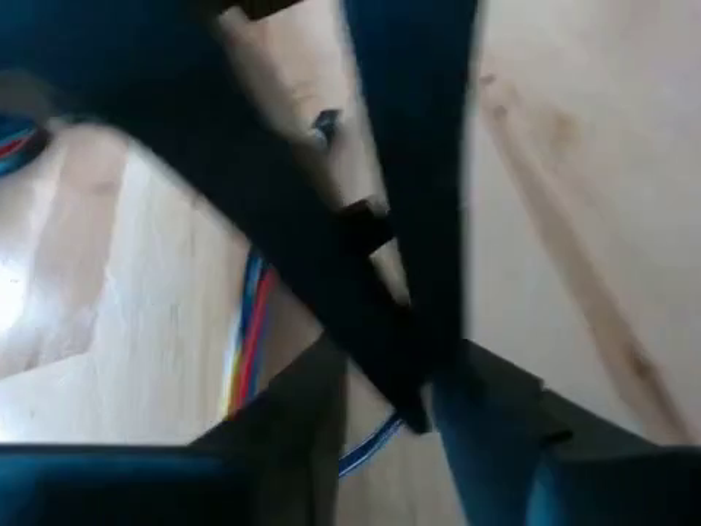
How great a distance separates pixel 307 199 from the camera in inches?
2.50

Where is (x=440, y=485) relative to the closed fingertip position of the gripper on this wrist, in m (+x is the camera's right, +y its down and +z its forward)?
(0.014, 0.035, 0.006)

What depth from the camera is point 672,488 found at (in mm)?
37

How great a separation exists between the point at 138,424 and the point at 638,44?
23.0cm

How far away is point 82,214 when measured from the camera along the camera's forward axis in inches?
9.14

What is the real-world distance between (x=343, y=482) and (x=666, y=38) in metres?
0.197

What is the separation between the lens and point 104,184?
241mm

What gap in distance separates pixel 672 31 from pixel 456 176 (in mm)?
181

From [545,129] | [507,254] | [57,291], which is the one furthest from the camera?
[57,291]

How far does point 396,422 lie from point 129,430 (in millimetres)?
88

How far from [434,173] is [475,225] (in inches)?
3.96

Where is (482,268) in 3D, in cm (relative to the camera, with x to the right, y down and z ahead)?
(4.1, 0.2, 14.8)

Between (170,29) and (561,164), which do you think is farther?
(561,164)

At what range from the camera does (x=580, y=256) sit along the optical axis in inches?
5.53

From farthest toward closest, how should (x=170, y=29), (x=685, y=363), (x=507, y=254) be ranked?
(x=507, y=254)
(x=685, y=363)
(x=170, y=29)

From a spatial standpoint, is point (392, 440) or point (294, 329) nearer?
point (392, 440)

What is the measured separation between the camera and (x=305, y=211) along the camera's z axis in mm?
64

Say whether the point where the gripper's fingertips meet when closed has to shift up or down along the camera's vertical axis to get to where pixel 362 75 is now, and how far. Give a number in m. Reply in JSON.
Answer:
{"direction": "up", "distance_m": 0.043}

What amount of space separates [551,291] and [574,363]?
0.022m

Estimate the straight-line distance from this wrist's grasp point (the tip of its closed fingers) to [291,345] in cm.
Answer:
5.1

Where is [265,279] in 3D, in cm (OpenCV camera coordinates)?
(-3.1, 0.6, 17.1)

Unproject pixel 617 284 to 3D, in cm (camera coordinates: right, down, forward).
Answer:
(7.4, 0.6, 13.2)

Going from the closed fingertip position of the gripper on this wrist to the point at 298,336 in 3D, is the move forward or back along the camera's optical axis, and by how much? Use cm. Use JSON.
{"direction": "forward", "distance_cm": 4.4}

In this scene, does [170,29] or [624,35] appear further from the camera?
[624,35]

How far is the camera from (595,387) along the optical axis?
11.9 cm

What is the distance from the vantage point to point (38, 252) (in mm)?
224

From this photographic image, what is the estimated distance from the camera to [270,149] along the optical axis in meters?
0.061
